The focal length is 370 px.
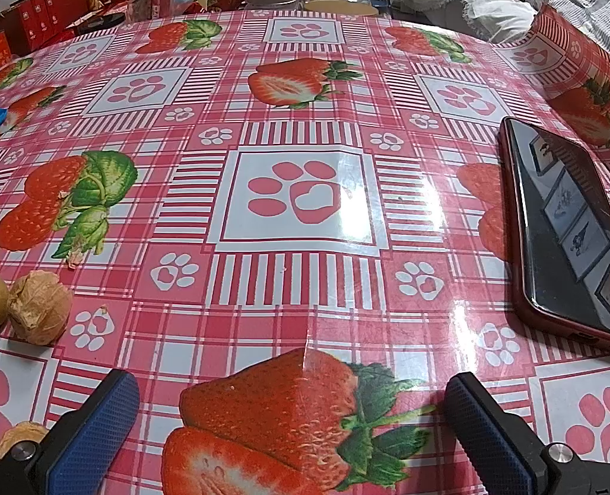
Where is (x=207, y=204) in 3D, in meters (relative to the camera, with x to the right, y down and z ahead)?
(-0.057, -0.026, 0.211)

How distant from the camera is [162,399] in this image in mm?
134

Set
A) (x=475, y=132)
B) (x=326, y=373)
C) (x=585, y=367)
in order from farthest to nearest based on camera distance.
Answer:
1. (x=475, y=132)
2. (x=585, y=367)
3. (x=326, y=373)

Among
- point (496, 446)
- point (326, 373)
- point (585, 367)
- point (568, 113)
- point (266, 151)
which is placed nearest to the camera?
point (496, 446)

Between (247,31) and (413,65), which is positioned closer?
(413,65)

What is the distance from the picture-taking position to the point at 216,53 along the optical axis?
1.212ft

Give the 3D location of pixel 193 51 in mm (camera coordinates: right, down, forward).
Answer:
(-129, -236, 377)

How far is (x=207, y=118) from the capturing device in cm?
27.5

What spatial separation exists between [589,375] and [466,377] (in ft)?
0.348

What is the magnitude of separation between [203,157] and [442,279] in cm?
17.1

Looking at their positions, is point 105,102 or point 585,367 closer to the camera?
point 585,367

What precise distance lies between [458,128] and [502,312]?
0.177 m

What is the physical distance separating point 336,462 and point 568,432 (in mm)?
125

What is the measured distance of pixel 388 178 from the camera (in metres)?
0.232

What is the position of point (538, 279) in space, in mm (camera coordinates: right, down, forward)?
(127, 16, 170)

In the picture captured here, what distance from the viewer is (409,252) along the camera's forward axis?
0.635ft

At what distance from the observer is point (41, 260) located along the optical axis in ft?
0.588

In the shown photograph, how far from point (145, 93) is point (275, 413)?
0.320 meters

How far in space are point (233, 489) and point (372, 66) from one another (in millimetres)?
382

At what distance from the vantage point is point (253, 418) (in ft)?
0.350

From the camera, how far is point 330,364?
145mm

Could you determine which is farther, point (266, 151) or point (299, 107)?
point (299, 107)

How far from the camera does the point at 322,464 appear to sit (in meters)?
0.098
